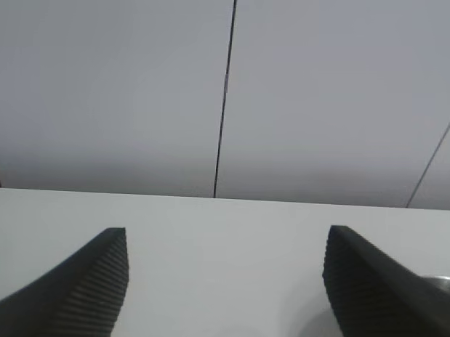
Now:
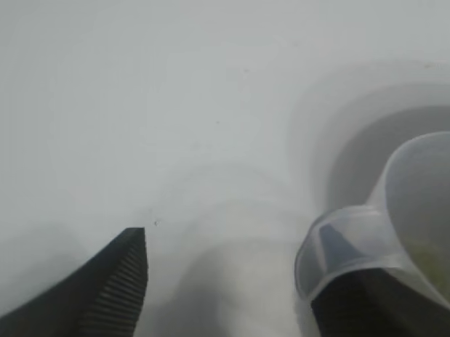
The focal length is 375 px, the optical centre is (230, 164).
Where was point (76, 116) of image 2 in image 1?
[184, 280]
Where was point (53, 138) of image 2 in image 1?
[174, 292]
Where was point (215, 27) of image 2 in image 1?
[258, 228]
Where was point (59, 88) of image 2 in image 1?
[177, 262]
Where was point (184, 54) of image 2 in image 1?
[239, 246]
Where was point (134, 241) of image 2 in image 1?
on the gripper
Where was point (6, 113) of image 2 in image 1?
[153, 274]
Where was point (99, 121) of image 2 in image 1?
[194, 284]
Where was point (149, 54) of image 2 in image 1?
[221, 244]
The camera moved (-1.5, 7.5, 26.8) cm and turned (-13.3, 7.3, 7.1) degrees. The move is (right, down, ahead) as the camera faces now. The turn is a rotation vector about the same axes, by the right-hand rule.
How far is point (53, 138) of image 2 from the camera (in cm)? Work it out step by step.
Match in image 1: (174, 292)
Lens distortion: small
With the camera's turn undone = (174, 292) rotated by (13.3, -7.3, -7.1) degrees = (139, 211)
Disparity in x = 139 - 53 = 86 px
Pixels from centre = 139 - 230 = -91 px
Depth = (focal length * move right - pixels from centre * move ahead) / disparity = (375 * (-1.5) - (-91) * 26.8) / 86 = (-562.5 - (-2438.8)) / 86 = 1876.3 / 86 = 21.8 cm
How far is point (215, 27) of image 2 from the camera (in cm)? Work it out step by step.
Match in image 1: (258, 228)
Lens distortion: small
With the camera's turn undone = (258, 228) rotated by (13.3, -7.3, -7.1) degrees = (212, 139)
Disparity in y = 139 - 27 = 112 px
Pixels from centre = 139 - 164 = -25 px
Depth = (focal length * move down - pixels from centre * move ahead) / disparity = (375 * 7.5 - (-25) * 26.8) / 112 = (2812.5 - (-670)) / 112 = 3482.5 / 112 = 31.1 cm
